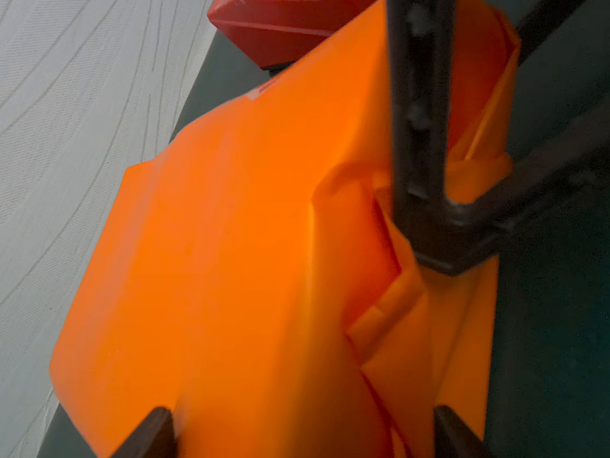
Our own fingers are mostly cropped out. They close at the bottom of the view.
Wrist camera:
- Figure out the three-component gripper-frame offset to the paper at (235,246).
Options: left by 15 mm / down by 38 mm / forward by 25 mm | left by 15 mm / up by 38 mm / forward by 25 mm
- left by 15 mm / up by 38 mm / forward by 25 mm
